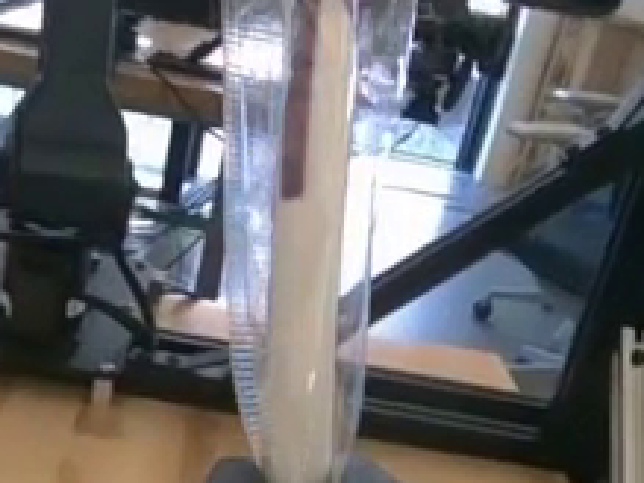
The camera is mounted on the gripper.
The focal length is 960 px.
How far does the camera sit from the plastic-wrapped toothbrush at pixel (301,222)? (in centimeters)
About 10.2 cm.

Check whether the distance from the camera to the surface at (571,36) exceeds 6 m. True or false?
False.

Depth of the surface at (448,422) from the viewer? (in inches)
About 25.1 in.

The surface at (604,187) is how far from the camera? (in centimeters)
About 58.8 cm.

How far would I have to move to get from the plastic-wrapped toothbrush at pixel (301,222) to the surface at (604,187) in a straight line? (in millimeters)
About 515 mm.

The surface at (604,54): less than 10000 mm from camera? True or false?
True.

